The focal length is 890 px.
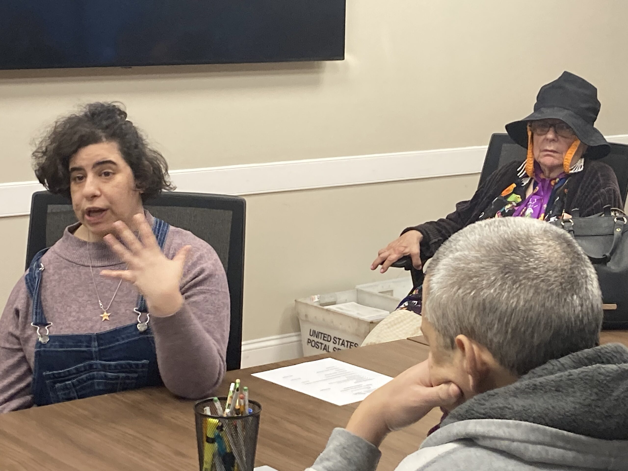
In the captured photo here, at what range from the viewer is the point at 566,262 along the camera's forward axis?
3.04 feet

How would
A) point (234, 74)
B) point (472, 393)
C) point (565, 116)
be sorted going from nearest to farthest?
point (472, 393) → point (565, 116) → point (234, 74)

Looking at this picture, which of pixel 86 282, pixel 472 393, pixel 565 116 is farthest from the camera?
pixel 565 116

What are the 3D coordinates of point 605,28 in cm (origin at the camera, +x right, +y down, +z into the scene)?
(149, -106, 454)

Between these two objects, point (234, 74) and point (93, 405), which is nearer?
point (93, 405)

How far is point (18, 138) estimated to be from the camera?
3.04 m

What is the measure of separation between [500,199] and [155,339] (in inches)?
70.5

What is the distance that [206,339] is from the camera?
1595mm

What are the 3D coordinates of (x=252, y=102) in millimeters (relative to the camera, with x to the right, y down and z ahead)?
(-246, -529, 3531)

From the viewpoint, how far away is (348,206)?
153 inches

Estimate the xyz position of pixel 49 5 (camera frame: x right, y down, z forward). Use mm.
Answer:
(-884, -769, 2959)

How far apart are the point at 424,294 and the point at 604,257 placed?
148cm

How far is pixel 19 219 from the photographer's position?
3.08 metres

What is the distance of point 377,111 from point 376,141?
0.13 metres

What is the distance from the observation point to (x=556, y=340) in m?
0.92

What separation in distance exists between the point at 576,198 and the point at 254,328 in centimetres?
148

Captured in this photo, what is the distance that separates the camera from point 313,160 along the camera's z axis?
372 cm

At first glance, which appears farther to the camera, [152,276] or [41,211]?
[41,211]

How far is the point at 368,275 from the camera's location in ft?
13.1

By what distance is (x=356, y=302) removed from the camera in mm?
3932

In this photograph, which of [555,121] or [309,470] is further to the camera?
[555,121]

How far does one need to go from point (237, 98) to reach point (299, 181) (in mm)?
441

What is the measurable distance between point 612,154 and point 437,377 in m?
2.20
